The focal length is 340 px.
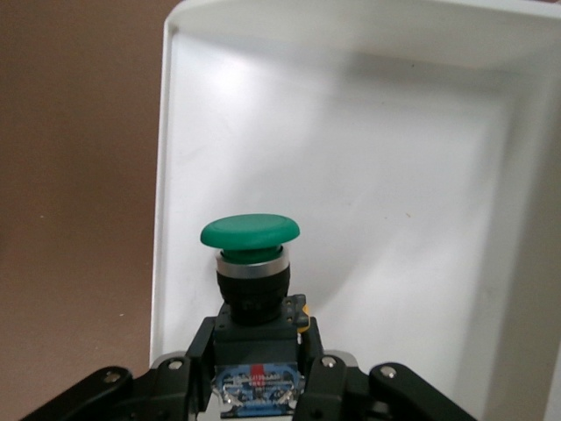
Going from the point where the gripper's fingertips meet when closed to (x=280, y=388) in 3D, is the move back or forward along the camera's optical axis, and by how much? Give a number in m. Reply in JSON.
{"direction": "back", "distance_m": 0.030}

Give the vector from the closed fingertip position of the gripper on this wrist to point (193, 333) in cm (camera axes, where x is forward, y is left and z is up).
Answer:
(2.4, 3.9, -0.8)

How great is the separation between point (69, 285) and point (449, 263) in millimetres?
271

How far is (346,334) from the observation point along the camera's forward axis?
0.200 metres

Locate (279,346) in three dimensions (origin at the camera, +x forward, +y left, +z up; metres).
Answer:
(0.131, 0.001, -0.052)

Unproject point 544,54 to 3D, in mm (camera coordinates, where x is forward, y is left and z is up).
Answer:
(156, -121, 73)

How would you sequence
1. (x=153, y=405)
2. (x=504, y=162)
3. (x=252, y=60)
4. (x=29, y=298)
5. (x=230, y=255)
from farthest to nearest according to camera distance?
(x=29, y=298) → (x=504, y=162) → (x=252, y=60) → (x=230, y=255) → (x=153, y=405)

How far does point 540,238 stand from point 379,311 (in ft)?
0.320

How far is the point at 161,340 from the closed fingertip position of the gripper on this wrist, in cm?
5.7

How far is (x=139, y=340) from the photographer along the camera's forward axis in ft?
0.896

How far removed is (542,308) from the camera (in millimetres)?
184

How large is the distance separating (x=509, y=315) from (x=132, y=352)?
27.3 cm

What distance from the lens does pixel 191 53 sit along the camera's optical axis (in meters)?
0.163

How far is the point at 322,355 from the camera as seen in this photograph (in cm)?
12.2

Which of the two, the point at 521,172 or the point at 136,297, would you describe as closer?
the point at 521,172

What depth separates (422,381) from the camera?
0.104 meters

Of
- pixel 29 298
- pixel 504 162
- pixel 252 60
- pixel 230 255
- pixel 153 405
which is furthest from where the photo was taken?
pixel 29 298

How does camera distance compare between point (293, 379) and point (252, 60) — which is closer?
point (293, 379)

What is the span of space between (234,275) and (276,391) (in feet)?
0.165

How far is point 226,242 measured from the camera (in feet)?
0.417

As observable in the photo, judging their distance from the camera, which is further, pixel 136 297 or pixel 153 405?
pixel 136 297

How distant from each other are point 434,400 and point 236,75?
0.157m

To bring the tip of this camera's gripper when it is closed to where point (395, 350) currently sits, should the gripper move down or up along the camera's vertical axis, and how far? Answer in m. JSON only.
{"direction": "down", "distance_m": 0.024}

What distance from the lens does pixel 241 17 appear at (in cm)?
14.5

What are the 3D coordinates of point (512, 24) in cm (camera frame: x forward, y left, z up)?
(12.9, -8.8, 7.1)

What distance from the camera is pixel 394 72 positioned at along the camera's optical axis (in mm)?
176

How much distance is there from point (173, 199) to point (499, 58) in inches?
6.90
